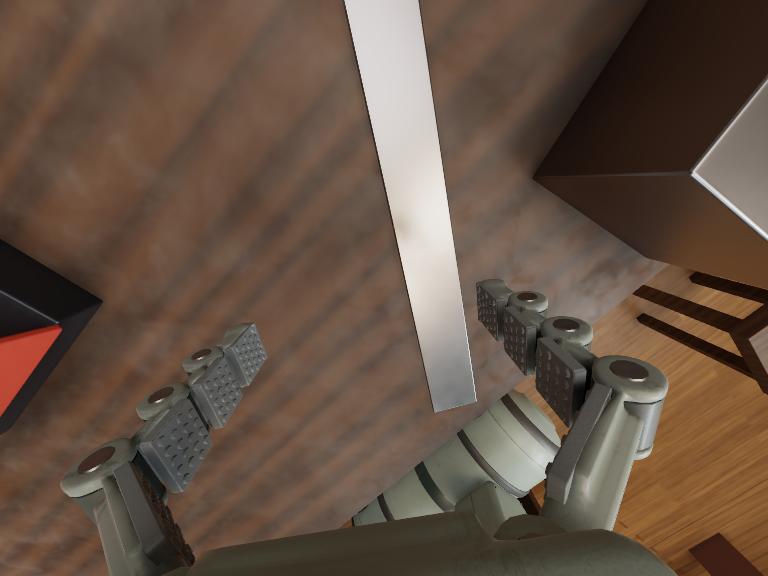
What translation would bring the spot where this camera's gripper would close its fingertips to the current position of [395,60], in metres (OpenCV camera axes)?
(0.016, -0.175, 0.045)

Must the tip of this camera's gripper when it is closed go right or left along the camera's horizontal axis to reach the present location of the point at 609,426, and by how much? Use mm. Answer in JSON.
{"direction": "right", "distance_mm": 57}

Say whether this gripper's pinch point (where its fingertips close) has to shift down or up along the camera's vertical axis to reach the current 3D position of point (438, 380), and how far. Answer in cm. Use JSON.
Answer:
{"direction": "down", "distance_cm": 8.1}

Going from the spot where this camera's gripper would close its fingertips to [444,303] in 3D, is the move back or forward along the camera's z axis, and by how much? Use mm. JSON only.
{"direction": "forward", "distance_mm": 115}

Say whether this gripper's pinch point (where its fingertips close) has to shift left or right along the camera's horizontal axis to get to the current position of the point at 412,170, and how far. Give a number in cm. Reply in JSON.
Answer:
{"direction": "right", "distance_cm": 3.1}

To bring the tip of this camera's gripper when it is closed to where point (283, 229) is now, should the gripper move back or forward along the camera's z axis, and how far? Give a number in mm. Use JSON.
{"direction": "forward", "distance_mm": 81}

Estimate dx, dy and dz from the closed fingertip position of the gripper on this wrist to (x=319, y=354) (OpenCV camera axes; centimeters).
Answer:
(-5.5, 4.8, 12.5)

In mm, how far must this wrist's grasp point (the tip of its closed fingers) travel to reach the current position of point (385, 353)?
141

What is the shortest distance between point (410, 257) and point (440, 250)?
0.089 ft

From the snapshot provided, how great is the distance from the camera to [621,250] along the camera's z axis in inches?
10.41

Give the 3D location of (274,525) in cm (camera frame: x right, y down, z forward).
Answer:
(-13.9, 30.3, 35.5)

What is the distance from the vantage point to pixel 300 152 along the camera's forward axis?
0.21 metres

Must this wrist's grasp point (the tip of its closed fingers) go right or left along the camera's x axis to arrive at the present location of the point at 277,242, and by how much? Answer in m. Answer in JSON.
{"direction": "left", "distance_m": 0.080}

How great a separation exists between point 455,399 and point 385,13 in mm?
336

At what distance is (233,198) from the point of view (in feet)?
0.71

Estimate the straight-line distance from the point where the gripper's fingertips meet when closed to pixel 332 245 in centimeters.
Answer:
11.0

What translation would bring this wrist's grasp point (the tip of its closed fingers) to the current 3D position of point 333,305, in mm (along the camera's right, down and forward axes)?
(-38, -1, 109)

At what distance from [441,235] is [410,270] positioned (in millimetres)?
40

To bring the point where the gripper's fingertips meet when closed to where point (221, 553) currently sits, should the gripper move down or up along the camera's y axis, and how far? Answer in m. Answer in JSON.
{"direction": "down", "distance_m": 0.023}

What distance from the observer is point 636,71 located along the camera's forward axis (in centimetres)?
17.7
